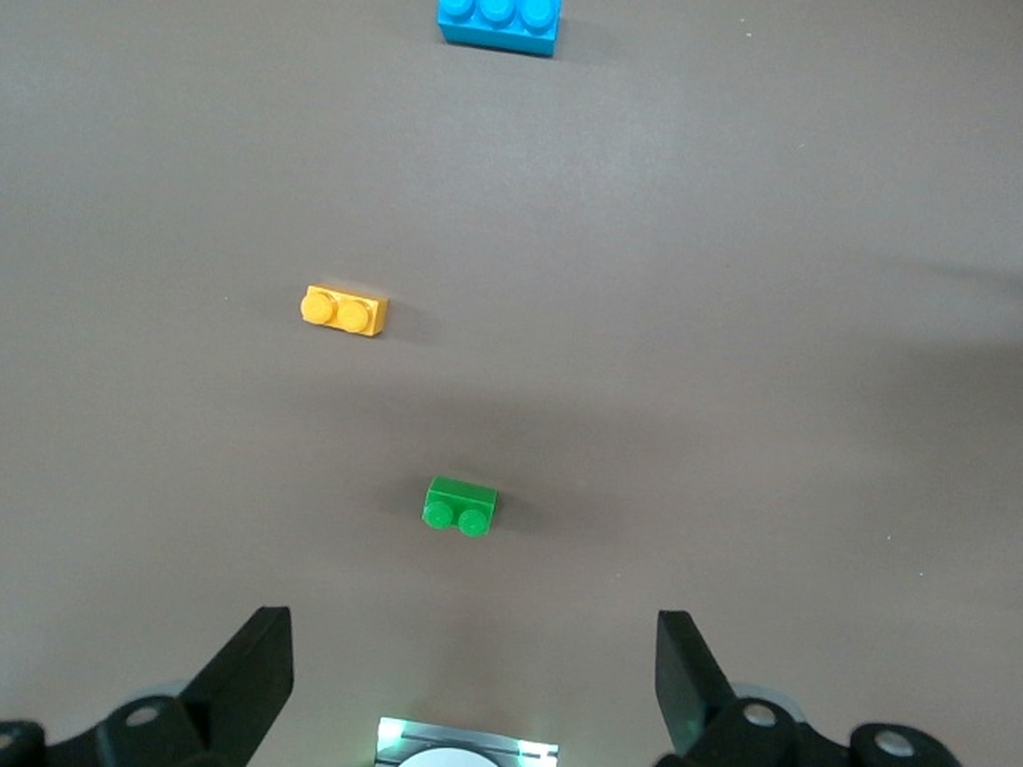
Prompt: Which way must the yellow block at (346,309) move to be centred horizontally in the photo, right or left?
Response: right

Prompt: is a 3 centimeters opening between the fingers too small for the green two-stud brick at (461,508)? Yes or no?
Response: yes

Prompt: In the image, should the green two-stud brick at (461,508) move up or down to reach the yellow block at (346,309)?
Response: up

